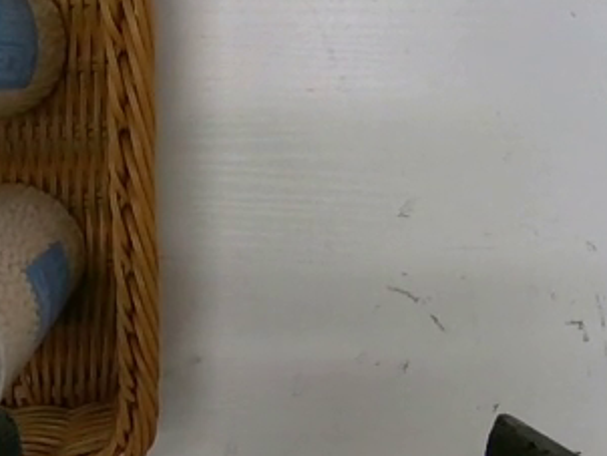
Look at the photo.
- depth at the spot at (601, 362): 37.9 centimeters.
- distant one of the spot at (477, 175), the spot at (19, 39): The spot at (477, 175).
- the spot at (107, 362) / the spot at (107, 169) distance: 8.8 centimeters.
